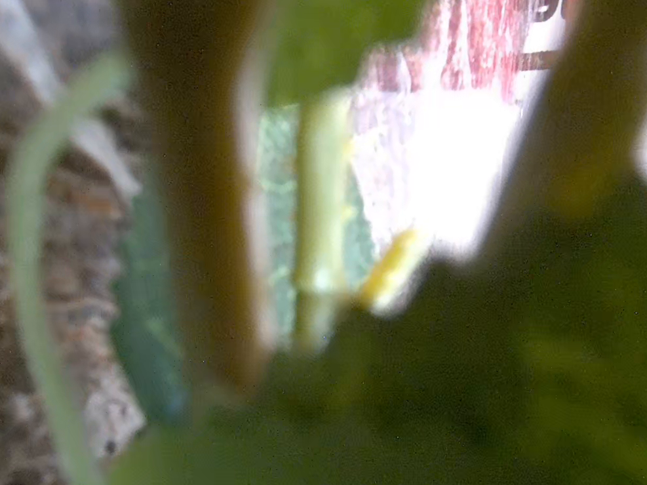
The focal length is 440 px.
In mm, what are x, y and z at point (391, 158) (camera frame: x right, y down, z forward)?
(18, -20, 122)

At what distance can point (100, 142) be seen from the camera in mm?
50

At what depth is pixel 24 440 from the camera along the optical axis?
45 millimetres

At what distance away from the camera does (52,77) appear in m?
0.045

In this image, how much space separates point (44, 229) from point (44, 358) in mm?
13

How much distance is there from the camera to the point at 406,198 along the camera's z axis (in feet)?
0.451

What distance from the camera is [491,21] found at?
0.195 meters

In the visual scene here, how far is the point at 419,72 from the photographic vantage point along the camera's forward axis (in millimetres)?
131

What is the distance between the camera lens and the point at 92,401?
51 millimetres

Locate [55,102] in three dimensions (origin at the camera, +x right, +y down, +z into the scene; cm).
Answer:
(-2.8, -1.3, 4.5)

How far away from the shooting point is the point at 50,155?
0.045 m

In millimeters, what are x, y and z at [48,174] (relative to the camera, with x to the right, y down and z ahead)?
(-29, -7, 45)

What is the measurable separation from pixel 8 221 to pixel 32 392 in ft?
0.058

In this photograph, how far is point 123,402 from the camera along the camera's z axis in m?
0.056
